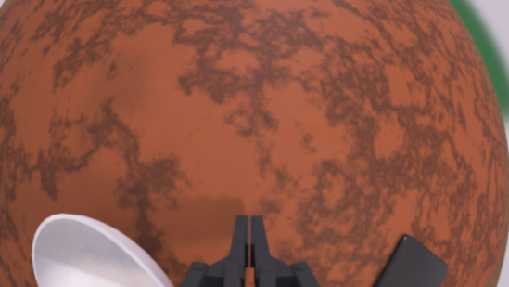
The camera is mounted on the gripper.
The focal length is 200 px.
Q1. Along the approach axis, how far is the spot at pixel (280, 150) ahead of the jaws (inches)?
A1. 1.6in

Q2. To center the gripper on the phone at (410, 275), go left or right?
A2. Right

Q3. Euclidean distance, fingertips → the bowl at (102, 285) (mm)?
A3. 150mm

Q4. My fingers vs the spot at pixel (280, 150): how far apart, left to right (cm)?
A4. Right: 2.4cm

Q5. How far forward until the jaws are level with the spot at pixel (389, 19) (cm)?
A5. 13.6cm

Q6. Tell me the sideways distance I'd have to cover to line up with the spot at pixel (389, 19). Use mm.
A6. Right: 204mm

